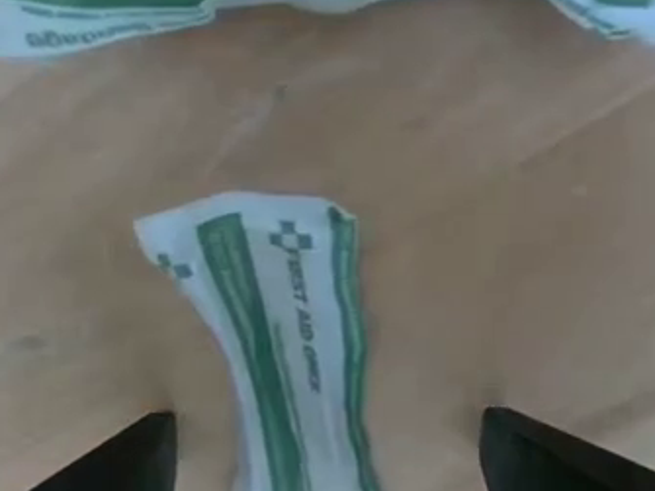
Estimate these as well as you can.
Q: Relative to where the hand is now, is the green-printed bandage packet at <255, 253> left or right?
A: left
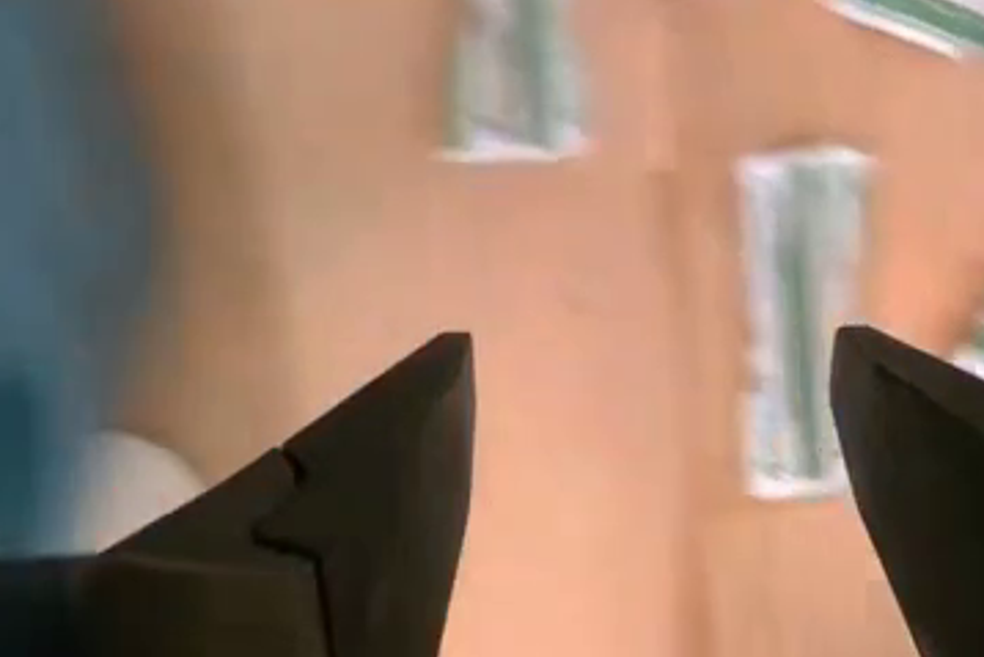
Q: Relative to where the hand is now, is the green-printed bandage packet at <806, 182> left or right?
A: right
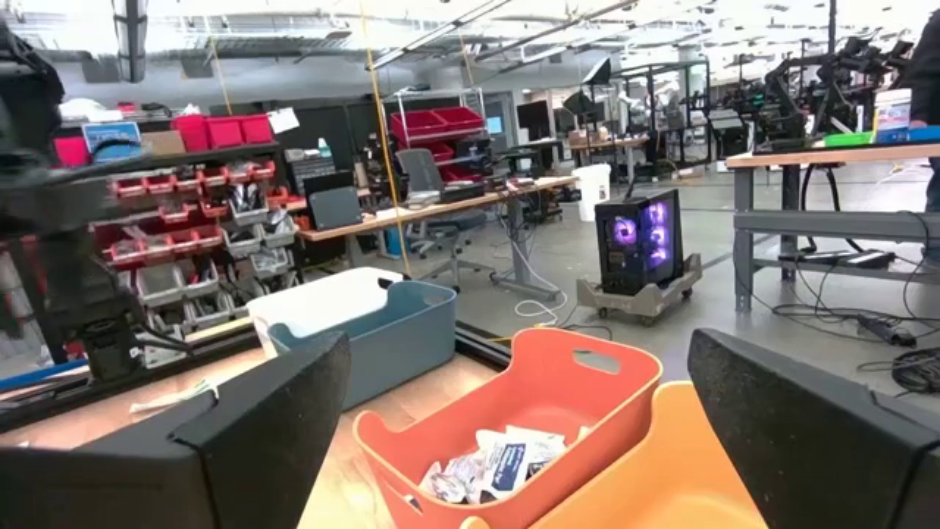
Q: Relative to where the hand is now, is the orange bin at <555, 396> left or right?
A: right
